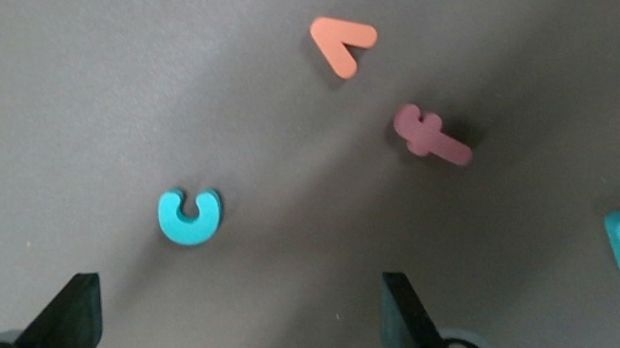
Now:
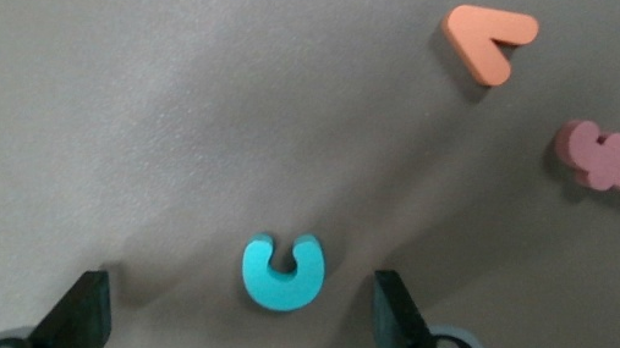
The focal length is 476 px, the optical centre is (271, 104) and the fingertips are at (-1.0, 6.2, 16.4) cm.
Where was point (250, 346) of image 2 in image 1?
[166, 272]
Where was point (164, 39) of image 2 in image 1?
[98, 39]
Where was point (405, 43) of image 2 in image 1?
[282, 44]
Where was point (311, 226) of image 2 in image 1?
[211, 181]
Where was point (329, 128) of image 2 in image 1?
[226, 109]
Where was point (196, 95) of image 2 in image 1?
[124, 83]
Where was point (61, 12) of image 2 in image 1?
[17, 17]
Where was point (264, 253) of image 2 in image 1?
[174, 203]
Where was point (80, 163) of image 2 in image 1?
[33, 134]
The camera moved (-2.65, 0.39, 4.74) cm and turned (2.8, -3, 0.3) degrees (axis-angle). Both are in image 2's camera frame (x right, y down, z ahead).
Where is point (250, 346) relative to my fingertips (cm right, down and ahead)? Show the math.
In image 1: (166, 272)
Lens distortion: small
Without the rotation = (166, 272) rotated by (-2.8, 3, -0.3) degrees = (191, 297)
Disparity in x = 191 - 250 = -59 px
Pixels from centre = 191 - 271 = -80 px
Depth = (focal length × move right - pixels from centre × move ahead) / disparity = (476 × (-2.65) - (-80) × 4.74) / (-59) = (-1261.4 - (-379.2)) / (-59) = -882.2 / (-59) = 15.0 cm
Right of the camera = (x - centre x) × depth / focal length = (250 - 271) × 15.0 / 476 = -0.7 cm
Down from the camera = (y - centre y) × depth / focal length = (346 - 104) × 15.0 / 476 = 7.6 cm
From the fingertips = (right, down, depth) - fingertips = (-0.7, 7.6, 15.0) - (-1.0, 6.2, 16.4) = (0.3, 1.4, -1.4) cm
Is that point where the fingertips would close? maybe
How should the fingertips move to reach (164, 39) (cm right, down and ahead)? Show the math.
In image 1: (98, 39)
Lens distortion: small
Without the rotation = (98, 39) rotated by (-2.8, 3, -0.3) degrees = (126, 64)
Disparity in x = 126 - 164 = -38 px
Pixels from centre = 126 - 271 = -145 px
Depth = (focal length × move right - pixels from centre × move ahead) / disparity = (476 × (-2.65) - (-145) × 4.74) / (-38) = (-1261.4 - (-687.3)) / (-38) = -574.1 / (-38) = 15.1 cm
Right of the camera = (x - centre x) × depth / focal length = (164 - 271) × 15.1 / 476 = -3.4 cm
Down from the camera = (y - centre y) × depth / focal length = (39 - 104) × 15.1 / 476 = -2.1 cm
From the fingertips = (right, down, depth) - fingertips = (-3.4, -2.1, 15.1) - (-1.0, 6.2, 16.4) = (-2.4, -8.3, -1.3) cm
Is that point where the fingertips would close? no
